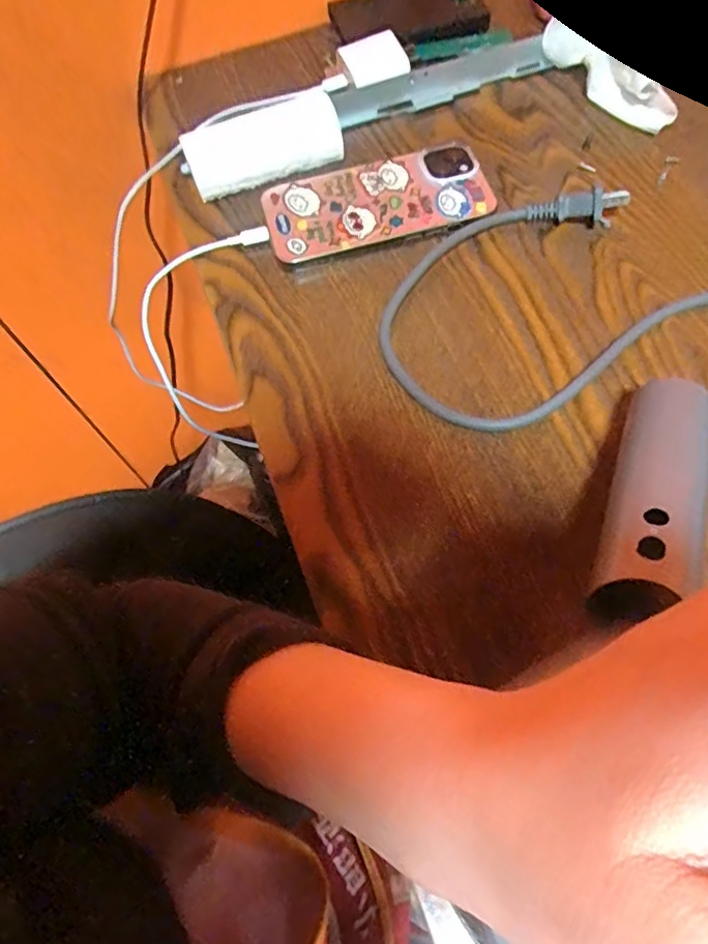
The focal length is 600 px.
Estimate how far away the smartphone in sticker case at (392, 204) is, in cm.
38.3
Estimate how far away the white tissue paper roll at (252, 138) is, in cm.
39.3
